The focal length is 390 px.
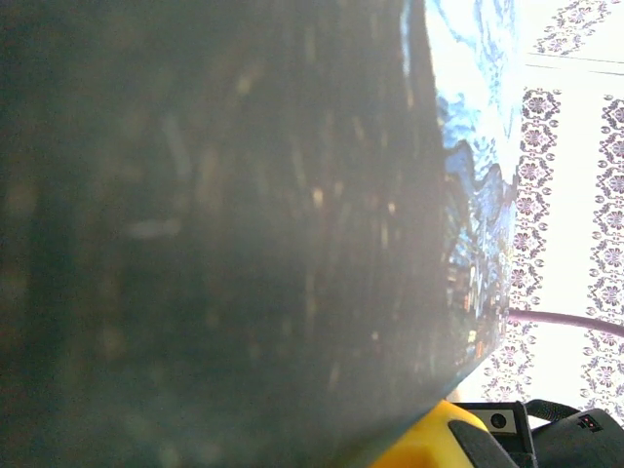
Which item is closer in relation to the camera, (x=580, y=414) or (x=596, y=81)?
(x=580, y=414)

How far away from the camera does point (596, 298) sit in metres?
0.57

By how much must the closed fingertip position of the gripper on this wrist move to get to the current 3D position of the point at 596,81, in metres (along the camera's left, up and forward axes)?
(-0.475, 0.289, 0.527)

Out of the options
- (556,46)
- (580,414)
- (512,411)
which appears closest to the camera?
(512,411)

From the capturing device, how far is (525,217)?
0.61 metres

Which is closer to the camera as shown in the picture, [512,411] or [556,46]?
[512,411]

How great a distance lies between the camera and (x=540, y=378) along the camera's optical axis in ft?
1.85

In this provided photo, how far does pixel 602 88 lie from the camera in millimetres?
622

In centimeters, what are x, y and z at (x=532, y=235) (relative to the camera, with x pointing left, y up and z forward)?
(-36.1, 0.3, 60.5)

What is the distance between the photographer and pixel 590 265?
0.58 meters

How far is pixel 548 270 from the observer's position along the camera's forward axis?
59.2 cm

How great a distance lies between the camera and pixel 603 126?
62.1 cm

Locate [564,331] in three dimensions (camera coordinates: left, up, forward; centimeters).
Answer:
(-39.0, -14.1, 57.2)

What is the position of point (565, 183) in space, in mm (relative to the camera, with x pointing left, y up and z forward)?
(-419, 86, 613)

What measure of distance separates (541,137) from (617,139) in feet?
0.38

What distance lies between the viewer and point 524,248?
23.75 inches

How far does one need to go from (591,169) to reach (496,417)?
0.62 meters

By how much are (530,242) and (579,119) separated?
0.23 m

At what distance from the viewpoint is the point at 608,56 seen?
0.60 meters

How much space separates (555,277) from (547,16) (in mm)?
390

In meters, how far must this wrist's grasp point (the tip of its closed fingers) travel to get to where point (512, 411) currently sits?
0.12

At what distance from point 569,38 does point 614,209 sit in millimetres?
274

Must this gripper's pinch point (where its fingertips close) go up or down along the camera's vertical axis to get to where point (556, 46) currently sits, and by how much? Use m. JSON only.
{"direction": "up", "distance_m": 0.338}

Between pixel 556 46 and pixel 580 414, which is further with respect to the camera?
pixel 556 46

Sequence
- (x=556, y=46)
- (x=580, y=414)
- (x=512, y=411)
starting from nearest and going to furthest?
1. (x=512, y=411)
2. (x=580, y=414)
3. (x=556, y=46)

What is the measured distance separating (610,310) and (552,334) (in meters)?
0.09
